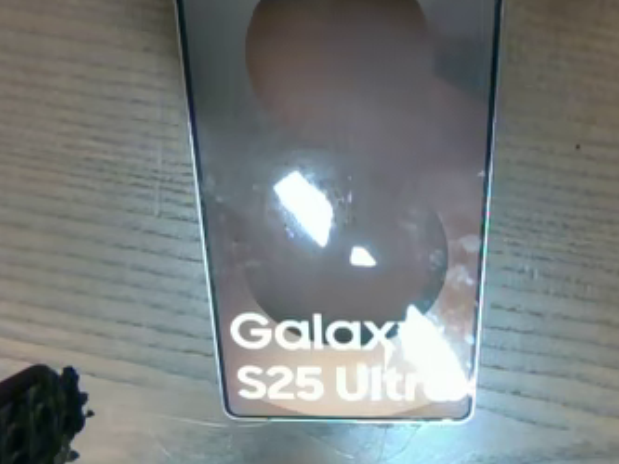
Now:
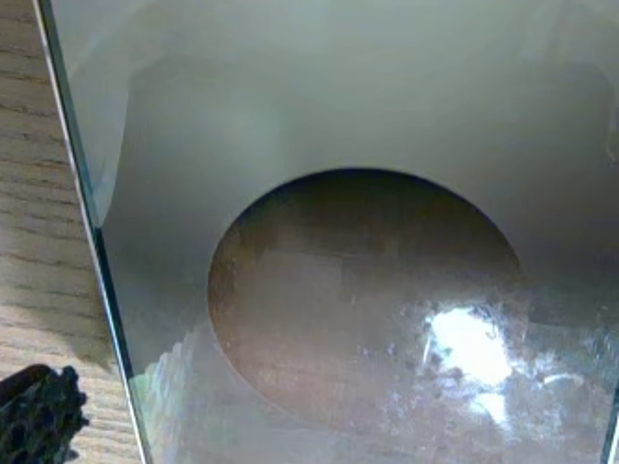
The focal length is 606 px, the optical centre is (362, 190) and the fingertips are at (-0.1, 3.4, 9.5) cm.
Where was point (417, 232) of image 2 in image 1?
[367, 10]
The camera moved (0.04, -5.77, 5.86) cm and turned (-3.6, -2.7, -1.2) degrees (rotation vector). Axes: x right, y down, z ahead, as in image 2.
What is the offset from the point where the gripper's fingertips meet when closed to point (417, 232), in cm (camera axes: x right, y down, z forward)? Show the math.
Same point in image 1: (367, 10)
Lens distortion: small
With the camera's turn undone = (367, 10) rotated by (3.6, 2.7, 1.2) degrees = (400, -32)
Parallax in y = -32 - 232 = -264 px
Pixels from centre = -32 - 190 = -222 px
Depth = (focal length × move down - pixels from centre × move ahead) / parallax = (606 × (-5.77) - (-222) × 5.86) / (-264) = (-3496.62 - (-1300.92)) / (-264) = -2195.7 / (-264) = 8.3 cm
Right of the camera = (x - centre x) × depth / focal length = (417 - 362) × 8.3 / 606 = 0.8 cm
Down from the camera = (y - centre y) × depth / focal length = (232 - 190) × 8.3 / 606 = 0.6 cm
Offset = (right, down, depth) - fingertips = (0.8, 0.6, 8.3) - (-0.1, 3.4, 9.5) = (0.9, -2.8, -1.2) cm
Would closing now pinch that exact spot? no
